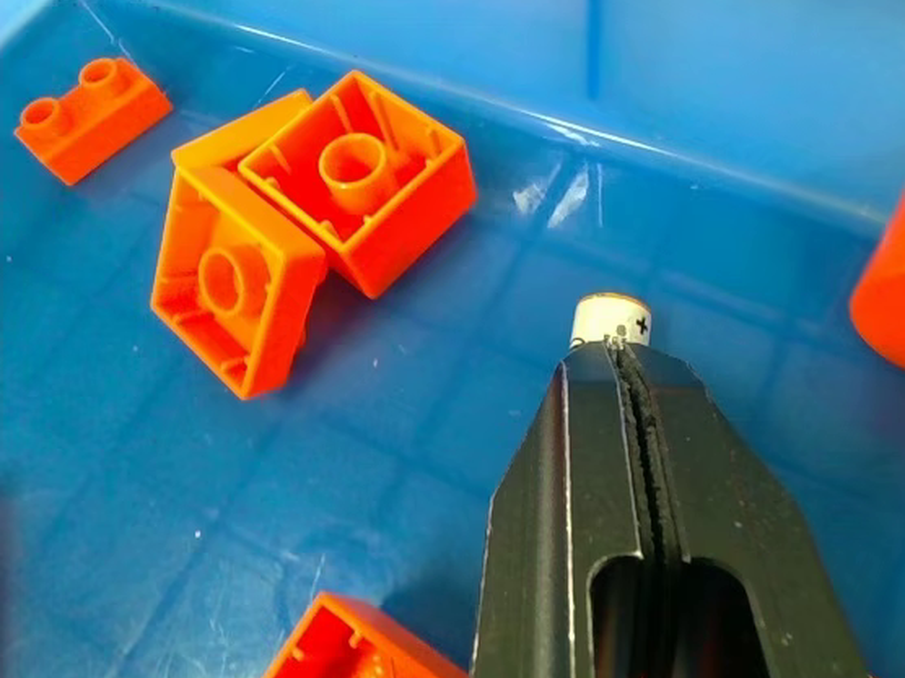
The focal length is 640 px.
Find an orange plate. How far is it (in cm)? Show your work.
Location: (77, 130)
Edge pixels: (36, 155), (144, 74)
Apparent size = sqrt((144 - 36)^2 + (155 - 74)^2) = 135 px
Actual size: about 3.4 cm
Depth = focal length * actual size / apparent size = 640 * 3.4 / 135 = 16.1 cm
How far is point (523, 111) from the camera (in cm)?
15.2
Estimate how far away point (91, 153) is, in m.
0.166
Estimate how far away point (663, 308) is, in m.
0.129
